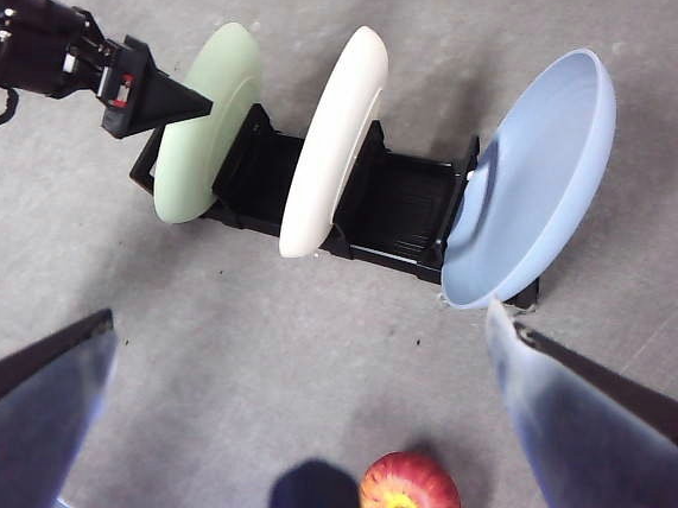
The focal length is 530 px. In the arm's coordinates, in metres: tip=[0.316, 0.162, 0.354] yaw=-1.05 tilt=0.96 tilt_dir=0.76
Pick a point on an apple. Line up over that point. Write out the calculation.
Apple: at (411, 481)
Going straight down, the gripper lands at: (431, 468)
Gap right in the image ≈ -0.014 m
Gap up in the image ≈ -0.008 m
Image right, in the arm's axes = (cos(yaw), sin(yaw)) = (cos(-1.05), sin(-1.05)) = (0.498, -0.867)
Image up, in the arm's axes = (-sin(yaw), cos(yaw)) = (0.867, 0.498)
Move = gap right × image right + gap up × image up = -0.014 × (0.498, -0.867) + (-0.008) × (0.867, 0.498) = (-0.014, 0.008) m
New position = tip + move = (0.316, 0.162) + (-0.014, 0.008) = (0.302, 0.170) m
Distance to move = √((-0.014)² + 0.008²) = 0.016 m
Lined up before the move (within 0.02 m)? 0.016 < 0.02, so yes
